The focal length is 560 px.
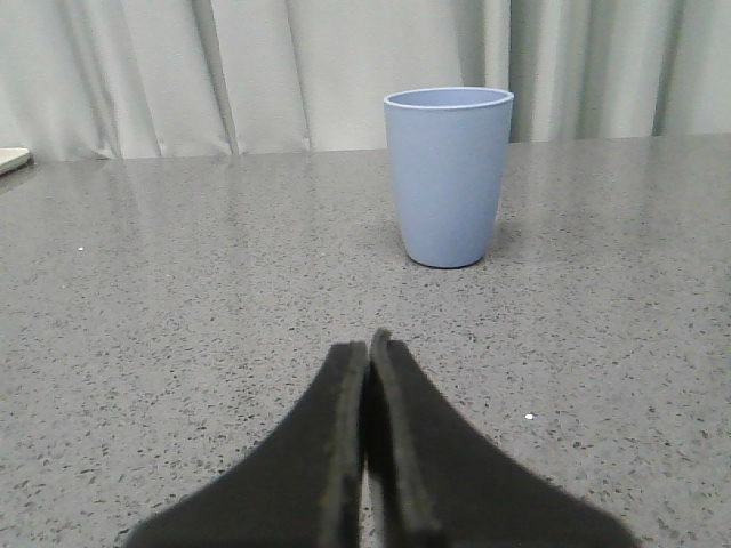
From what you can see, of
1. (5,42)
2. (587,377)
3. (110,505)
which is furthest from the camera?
(5,42)

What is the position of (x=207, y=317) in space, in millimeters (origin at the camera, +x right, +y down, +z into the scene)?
(-90, 39, 317)

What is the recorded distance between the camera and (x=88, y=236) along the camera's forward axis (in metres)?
0.45

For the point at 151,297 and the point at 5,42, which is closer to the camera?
the point at 151,297

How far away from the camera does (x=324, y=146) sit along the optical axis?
68.6 cm

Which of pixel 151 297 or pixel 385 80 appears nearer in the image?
pixel 151 297

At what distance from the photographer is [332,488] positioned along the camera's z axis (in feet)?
0.22

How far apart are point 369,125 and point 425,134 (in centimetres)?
36.3

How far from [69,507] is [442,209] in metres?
0.24

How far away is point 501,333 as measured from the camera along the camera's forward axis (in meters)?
0.29

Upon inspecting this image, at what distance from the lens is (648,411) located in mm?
230

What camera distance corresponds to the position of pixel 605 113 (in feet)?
2.25

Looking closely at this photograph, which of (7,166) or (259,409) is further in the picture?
(7,166)

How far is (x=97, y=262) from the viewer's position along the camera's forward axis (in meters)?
0.40

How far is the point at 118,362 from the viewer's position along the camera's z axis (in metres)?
0.28

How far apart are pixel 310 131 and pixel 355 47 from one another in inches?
4.40

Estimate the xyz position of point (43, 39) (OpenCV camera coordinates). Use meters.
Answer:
(-0.360, -0.234, 0.630)

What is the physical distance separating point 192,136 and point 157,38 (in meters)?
0.11

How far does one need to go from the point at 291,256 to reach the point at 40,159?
0.47 metres

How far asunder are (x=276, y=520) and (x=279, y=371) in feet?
0.69

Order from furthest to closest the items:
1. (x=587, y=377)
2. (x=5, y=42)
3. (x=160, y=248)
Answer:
(x=5, y=42), (x=160, y=248), (x=587, y=377)

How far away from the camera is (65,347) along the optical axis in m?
0.29

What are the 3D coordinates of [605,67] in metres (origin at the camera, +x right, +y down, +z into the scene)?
(0.284, -0.215, 0.670)
